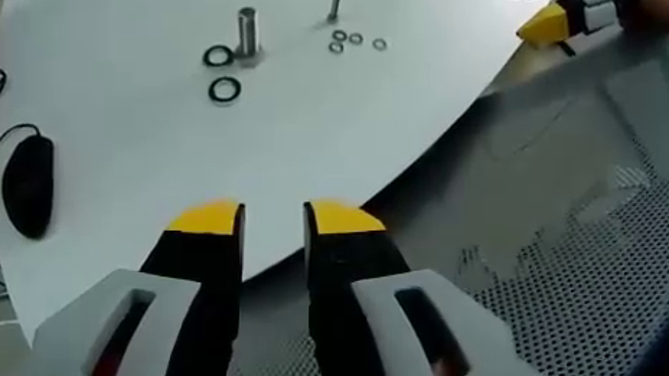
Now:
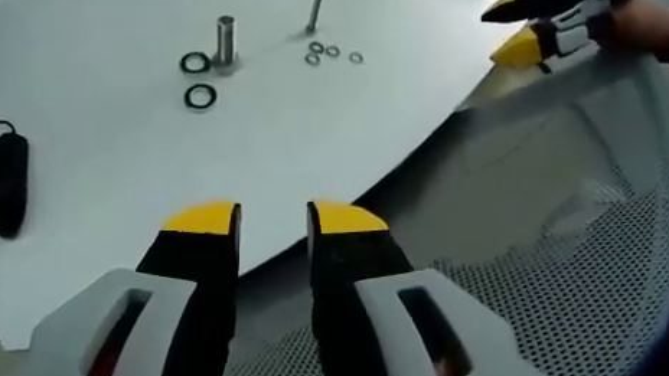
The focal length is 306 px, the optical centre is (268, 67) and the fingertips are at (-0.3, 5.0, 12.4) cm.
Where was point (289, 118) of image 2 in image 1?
[313, 108]
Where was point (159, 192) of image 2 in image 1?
[184, 188]
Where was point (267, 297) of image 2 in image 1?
[282, 296]
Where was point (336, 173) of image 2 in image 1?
[359, 162]
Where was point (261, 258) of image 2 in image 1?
[277, 257]
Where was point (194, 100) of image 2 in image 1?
[218, 93]
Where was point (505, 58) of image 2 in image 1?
[532, 34]
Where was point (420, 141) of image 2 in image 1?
[445, 129]
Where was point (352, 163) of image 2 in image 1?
[377, 152]
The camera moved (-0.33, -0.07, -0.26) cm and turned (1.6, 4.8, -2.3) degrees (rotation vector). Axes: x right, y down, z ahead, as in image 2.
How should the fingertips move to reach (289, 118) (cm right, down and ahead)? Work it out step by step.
Match in image 1: (313, 108)
Lens distortion: small
With the camera's turn undone = (313, 108) rotated by (-1.6, -4.8, 2.3) degrees = (285, 118)
Disparity in x = 285 − 289 = -4 px, too small to triangulate
Depth ≈ 31.8 cm
Right of the camera = (x − centre x) × depth / focal length = (289 − 268) × 31.8 / 306 = 2.2 cm
Down from the camera = (y − centre y) × depth / focal length = (118 − 67) × 31.8 / 306 = 5.3 cm
Offset = (right, down, depth) − fingertips = (2.2, 5.3, 31.8) − (-0.3, 5.0, 12.4) = (2.5, 0.3, 19.4) cm
Between the fingers? no
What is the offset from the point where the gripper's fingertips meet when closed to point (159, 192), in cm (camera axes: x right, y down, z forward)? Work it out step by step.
Match in image 1: (184, 188)
Lens distortion: too large to triangulate
Depth ≈ 24.8 cm
Right of the camera ≈ -9.9 cm
Down from the camera ≈ 11.4 cm
Offset = (right, down, depth) − fingertips = (-9.9, 11.4, 24.8) − (-0.3, 5.0, 12.4) = (-9.6, 6.4, 12.4) cm
Between the fingers? no
